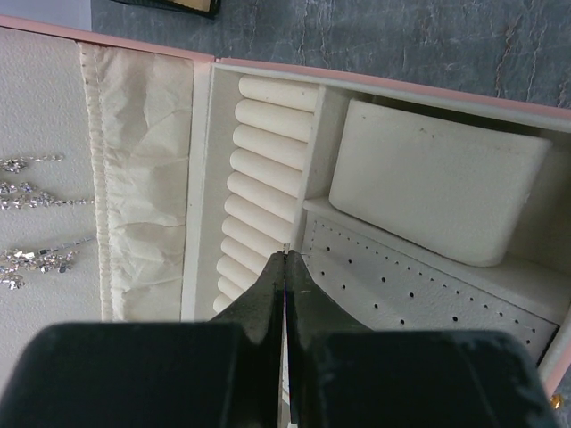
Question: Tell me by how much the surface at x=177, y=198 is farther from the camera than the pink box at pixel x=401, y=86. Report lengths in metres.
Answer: The depth offset of the surface at x=177, y=198 relative to the pink box at pixel x=401, y=86 is 0.091m.

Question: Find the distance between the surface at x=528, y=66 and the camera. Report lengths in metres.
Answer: The image puts the surface at x=528, y=66 at a depth of 0.154m.

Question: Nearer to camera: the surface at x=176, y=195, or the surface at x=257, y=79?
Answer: Comparing the surface at x=176, y=195 with the surface at x=257, y=79, the nearer to the camera is the surface at x=257, y=79.

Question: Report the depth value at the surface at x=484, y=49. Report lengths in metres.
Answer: The distance between the camera and the surface at x=484, y=49 comes out to 0.164m.

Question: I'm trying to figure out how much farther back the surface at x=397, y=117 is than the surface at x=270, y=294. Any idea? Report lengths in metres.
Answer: How much farther the surface at x=397, y=117 is than the surface at x=270, y=294 from the camera: 0.021m.

